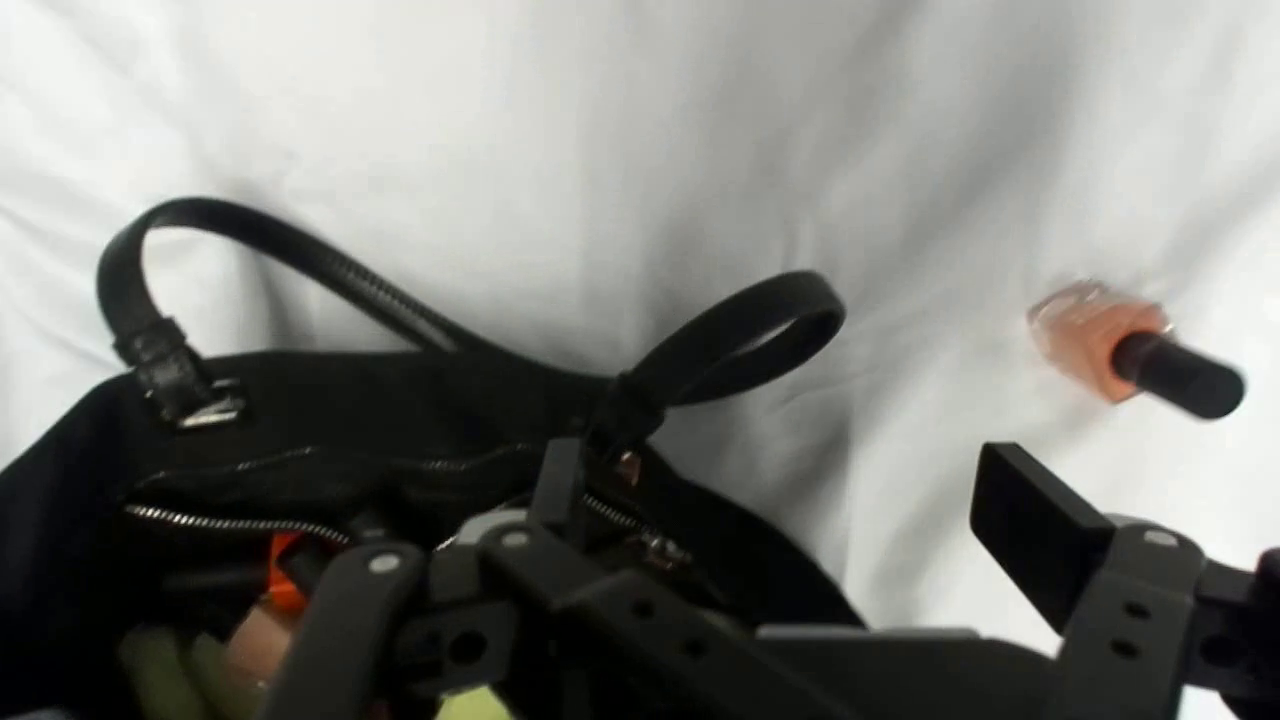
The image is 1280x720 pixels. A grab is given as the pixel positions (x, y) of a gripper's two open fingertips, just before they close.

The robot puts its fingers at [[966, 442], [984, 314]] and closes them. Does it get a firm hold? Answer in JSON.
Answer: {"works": false, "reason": "misses"}

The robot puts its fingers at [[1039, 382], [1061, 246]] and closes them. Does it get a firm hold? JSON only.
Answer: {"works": false, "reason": "misses"}

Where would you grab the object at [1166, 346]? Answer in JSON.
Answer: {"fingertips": [[1134, 424], [1166, 292]]}

